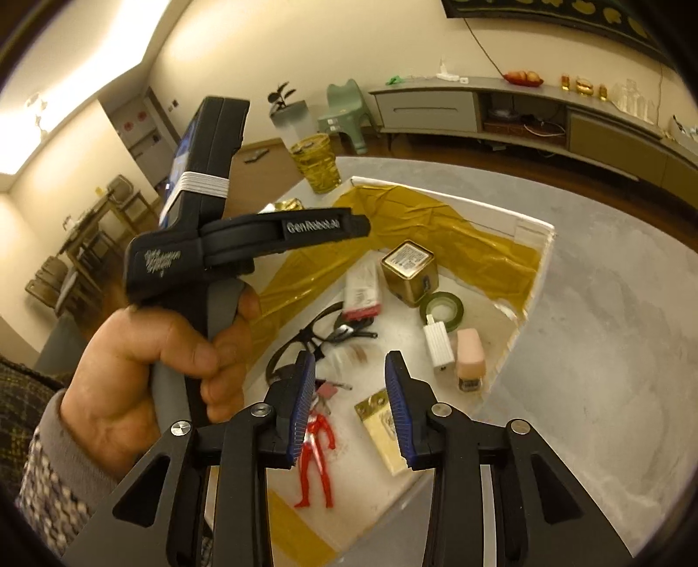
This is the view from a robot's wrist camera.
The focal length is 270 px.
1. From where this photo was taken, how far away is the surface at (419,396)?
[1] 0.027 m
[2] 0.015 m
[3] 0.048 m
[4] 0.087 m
4
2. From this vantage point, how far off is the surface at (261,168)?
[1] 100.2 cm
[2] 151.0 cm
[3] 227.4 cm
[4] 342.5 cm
3
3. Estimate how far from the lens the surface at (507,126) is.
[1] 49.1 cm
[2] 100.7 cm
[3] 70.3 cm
2
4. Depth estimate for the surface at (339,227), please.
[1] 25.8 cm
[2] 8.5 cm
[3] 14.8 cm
3
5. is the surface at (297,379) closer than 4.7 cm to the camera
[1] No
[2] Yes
1
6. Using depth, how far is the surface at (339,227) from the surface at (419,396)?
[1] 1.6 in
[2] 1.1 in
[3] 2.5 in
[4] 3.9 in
4
